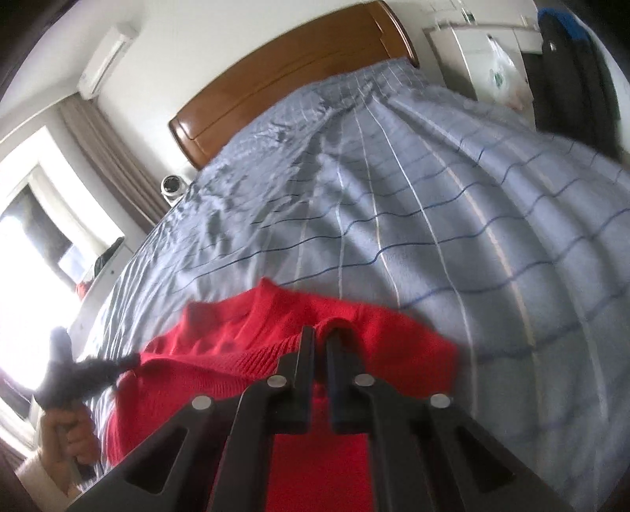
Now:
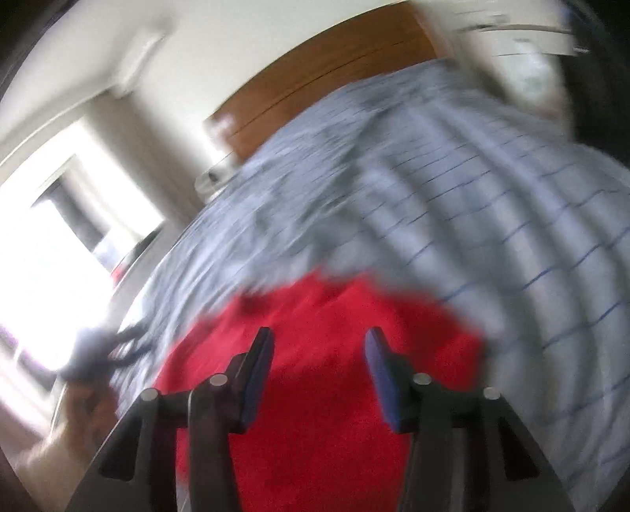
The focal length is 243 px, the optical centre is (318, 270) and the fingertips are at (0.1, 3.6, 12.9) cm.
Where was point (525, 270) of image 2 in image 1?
[501, 265]
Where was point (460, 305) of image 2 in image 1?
[427, 307]
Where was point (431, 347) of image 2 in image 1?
[394, 356]
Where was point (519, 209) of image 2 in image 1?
[489, 201]
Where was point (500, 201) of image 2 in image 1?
[467, 194]
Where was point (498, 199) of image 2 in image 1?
[465, 191]
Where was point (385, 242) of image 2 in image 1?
[342, 242]
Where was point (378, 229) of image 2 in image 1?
[336, 228]
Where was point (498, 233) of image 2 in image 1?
[468, 227]
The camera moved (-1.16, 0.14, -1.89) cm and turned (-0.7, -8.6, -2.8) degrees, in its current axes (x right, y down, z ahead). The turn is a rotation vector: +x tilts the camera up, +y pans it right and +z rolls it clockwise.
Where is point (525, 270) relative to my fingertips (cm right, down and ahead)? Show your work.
In image 1: (501, 265)
Lens distortion: too large to triangulate
Estimated depth ~ 13.6 cm
Right of the camera ~ 15.9 cm
Down from the camera ~ 0.0 cm
From the fingertips = (right, down, depth) - fingertips = (15.9, 0.0, 13.6) - (0.1, 3.6, 12.9) = (15.8, -3.6, 0.7) cm
Between the fingers? no
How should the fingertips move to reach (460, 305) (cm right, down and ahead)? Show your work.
In image 1: (427, 307)
Lens distortion: too large to triangulate
Estimated depth ~ 15.8 cm
Right of the camera ~ 10.7 cm
Down from the camera ~ 2.6 cm
From the fingertips = (right, down, depth) - fingertips = (10.7, 2.6, 15.8) - (0.1, 3.6, 12.9) = (10.6, -1.0, 2.9) cm
Between the fingers? no
